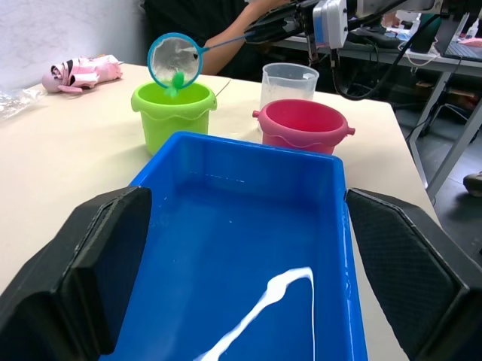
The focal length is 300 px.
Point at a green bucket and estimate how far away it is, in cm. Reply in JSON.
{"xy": [172, 113], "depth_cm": 36.6}
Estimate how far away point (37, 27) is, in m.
0.660
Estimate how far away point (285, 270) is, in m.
0.274
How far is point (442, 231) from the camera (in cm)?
6.6
